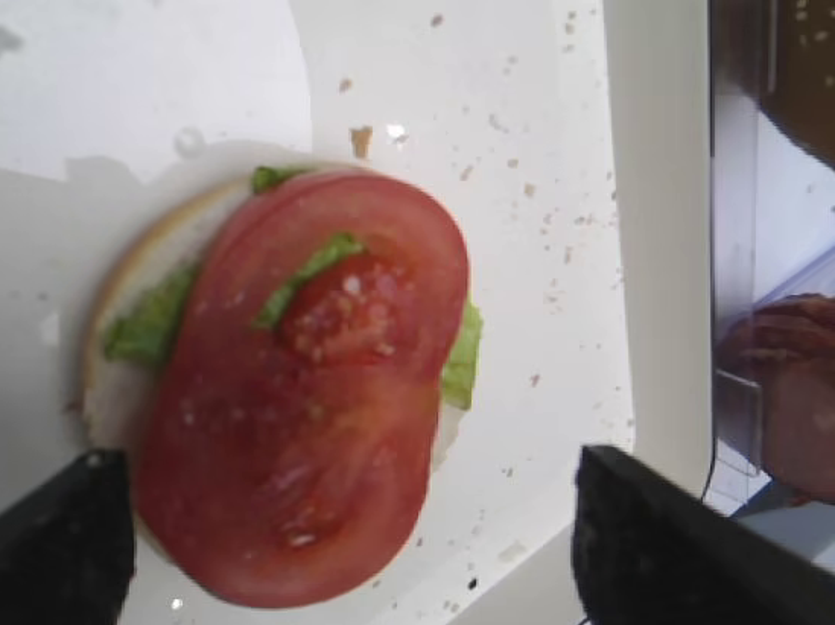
The image puts the tomato slice at a depth of 14.3 cm.
End to end, the tomato slice spans about 9.0 cm.
